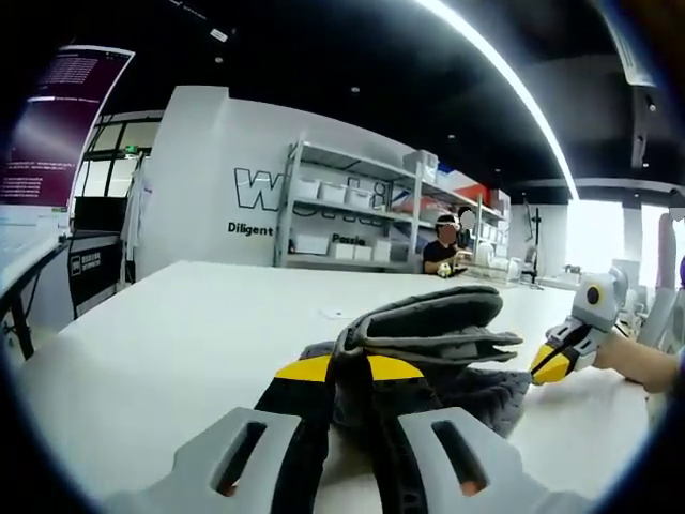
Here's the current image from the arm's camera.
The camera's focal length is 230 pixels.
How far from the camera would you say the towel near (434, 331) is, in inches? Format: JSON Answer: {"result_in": 5.7}
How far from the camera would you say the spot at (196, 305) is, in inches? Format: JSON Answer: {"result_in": 14.3}
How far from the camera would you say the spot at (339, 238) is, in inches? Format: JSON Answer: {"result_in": 117.4}
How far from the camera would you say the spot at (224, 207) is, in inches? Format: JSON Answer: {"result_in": 90.6}
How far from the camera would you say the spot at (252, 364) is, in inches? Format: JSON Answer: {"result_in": 8.9}
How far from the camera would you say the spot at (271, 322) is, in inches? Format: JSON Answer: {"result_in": 14.5}
